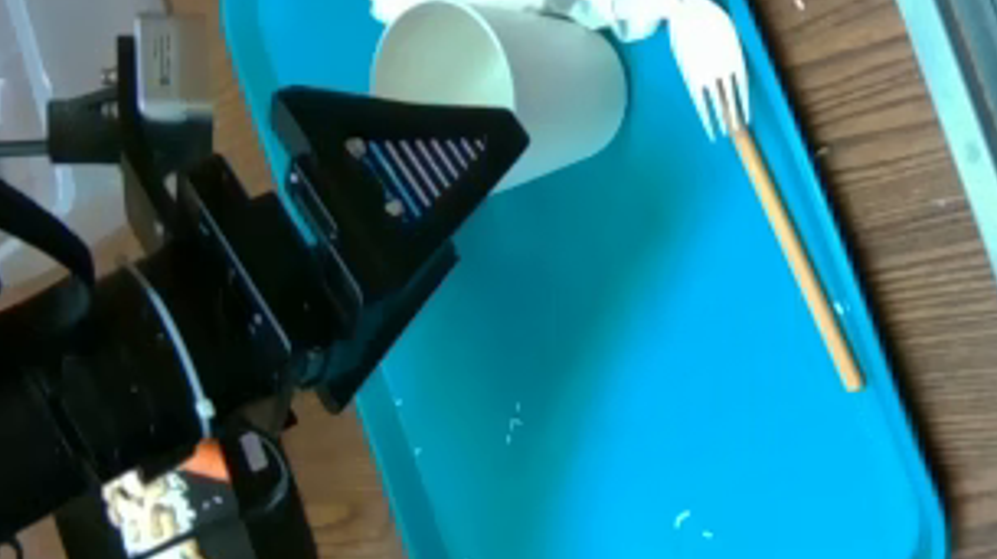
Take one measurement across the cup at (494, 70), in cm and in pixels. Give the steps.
Physical size ≈ 9.1 cm
Edges: (411, 7), (599, 149)
Size in pixels = √((599 - 411)² + (149 - 7)²) = 236 px
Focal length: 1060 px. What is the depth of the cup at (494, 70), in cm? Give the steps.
Depth = focal length · physical size / size in pixels = 1060 · 9.1 / 236 = 40.9 cm
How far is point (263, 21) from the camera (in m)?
0.59
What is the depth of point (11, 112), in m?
0.80
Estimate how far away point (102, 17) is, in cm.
60.9
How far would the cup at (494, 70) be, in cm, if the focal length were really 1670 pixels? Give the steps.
Depth = focal length · physical size / size in pixels = 1670 · 9.1 / 236 = 64.4 cm
